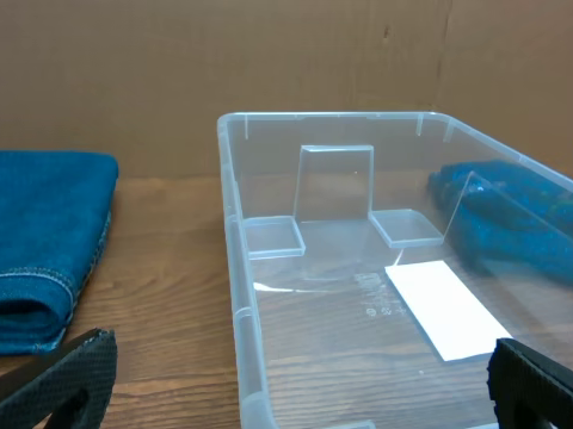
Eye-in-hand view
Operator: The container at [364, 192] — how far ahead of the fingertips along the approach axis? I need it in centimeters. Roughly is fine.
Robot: 38
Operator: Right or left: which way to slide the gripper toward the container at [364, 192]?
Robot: right
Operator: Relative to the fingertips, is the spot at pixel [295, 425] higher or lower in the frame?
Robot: lower
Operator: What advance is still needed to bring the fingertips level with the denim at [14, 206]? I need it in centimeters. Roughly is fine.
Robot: 28
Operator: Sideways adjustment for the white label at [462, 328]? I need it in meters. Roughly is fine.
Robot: 0.14 right
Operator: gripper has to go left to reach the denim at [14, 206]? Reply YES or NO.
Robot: YES
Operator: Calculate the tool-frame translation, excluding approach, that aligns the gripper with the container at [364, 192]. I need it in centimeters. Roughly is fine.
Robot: 8 right; 12 down
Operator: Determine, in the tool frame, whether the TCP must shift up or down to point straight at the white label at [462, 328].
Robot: down
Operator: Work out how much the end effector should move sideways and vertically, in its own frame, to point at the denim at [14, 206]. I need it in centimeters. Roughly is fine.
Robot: 29 left; 9 down
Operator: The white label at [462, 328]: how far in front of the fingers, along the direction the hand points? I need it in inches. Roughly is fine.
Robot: 8
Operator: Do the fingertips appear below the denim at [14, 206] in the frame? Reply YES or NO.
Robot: YES
